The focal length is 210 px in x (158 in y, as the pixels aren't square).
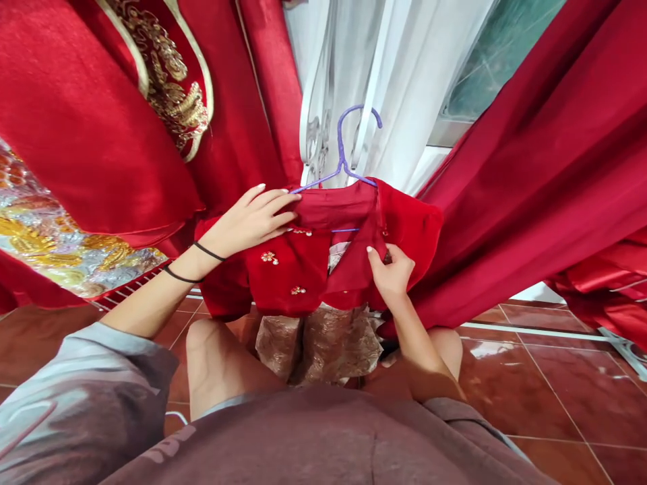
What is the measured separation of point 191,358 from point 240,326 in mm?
590

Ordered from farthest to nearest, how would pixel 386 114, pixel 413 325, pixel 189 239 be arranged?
pixel 386 114, pixel 189 239, pixel 413 325

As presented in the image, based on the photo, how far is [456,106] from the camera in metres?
0.535

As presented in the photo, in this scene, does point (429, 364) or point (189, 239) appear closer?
point (429, 364)

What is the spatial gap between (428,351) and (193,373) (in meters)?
0.483

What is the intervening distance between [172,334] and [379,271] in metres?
1.185

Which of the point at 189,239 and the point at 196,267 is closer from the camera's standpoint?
the point at 196,267

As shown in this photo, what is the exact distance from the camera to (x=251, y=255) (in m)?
0.360

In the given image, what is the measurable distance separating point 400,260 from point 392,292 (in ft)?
0.204

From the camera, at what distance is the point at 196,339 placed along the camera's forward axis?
52.7 cm

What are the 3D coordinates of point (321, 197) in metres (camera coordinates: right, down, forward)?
(-0.001, -0.087, 0.310)

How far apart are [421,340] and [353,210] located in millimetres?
274

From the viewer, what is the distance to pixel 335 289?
42.7cm

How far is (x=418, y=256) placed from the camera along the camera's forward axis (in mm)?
436

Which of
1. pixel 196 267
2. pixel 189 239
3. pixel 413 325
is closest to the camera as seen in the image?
pixel 196 267

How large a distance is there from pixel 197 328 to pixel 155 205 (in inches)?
19.12

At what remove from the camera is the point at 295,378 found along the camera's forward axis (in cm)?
81.4

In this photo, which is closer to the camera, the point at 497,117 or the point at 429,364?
the point at 429,364

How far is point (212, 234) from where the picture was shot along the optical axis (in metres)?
0.277

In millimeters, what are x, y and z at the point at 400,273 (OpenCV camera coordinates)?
(113, 60, 308)

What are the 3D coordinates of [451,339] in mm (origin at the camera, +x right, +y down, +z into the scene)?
(341, 340, 553)

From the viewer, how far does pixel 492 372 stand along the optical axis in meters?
0.993

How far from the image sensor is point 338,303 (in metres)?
0.529
